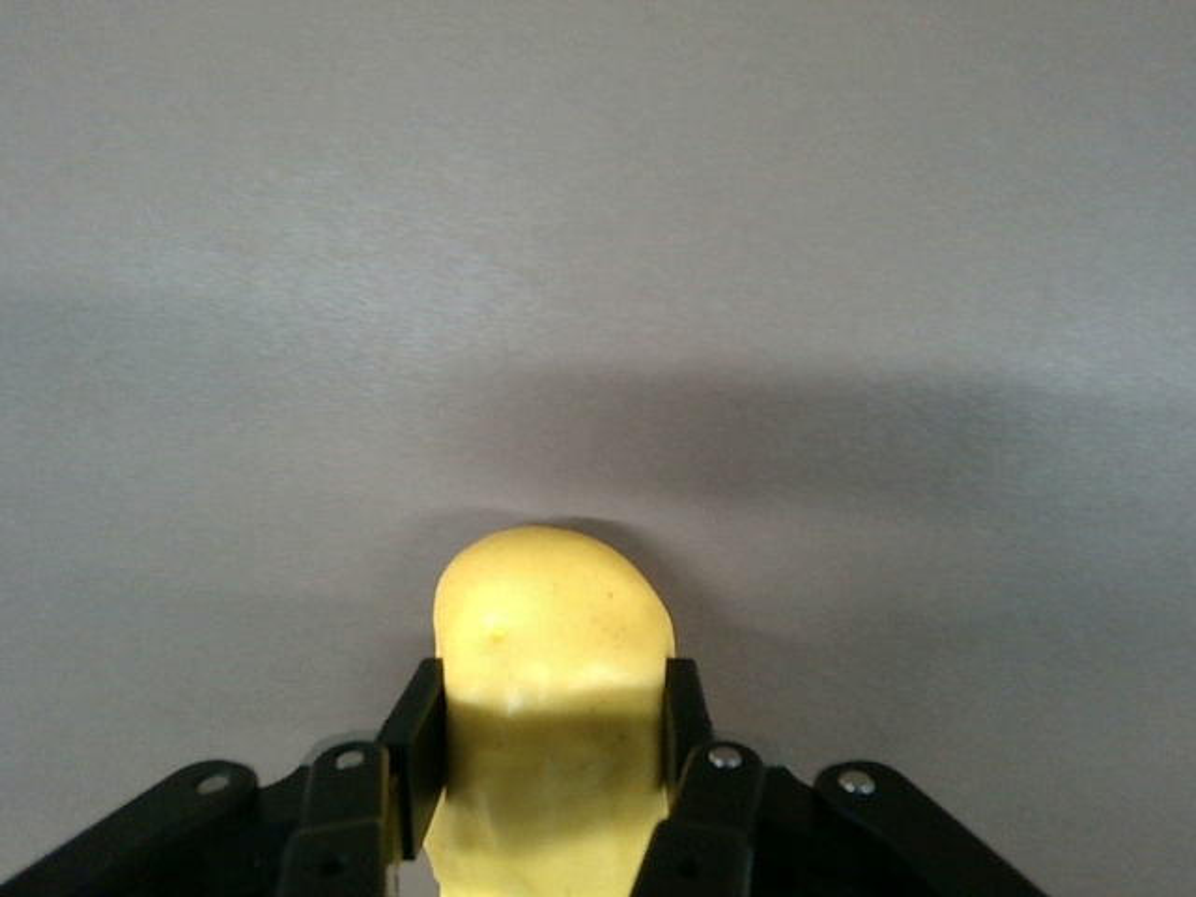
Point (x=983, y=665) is 0.000 metres above the table.
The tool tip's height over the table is 0.019 metres.
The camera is 0.175 metres above the table.
